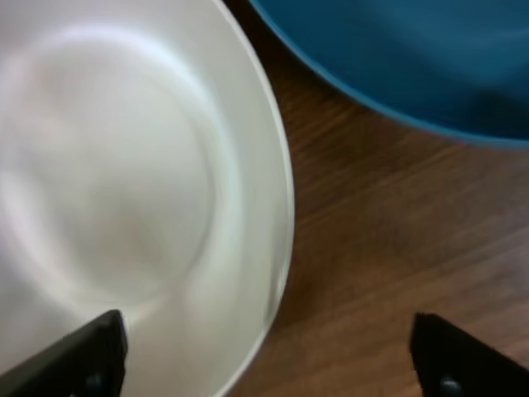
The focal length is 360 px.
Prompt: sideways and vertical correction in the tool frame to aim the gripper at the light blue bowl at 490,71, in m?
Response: right by 0.083 / up by 0.058

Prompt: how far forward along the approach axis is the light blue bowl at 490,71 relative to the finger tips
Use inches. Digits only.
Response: 3.0

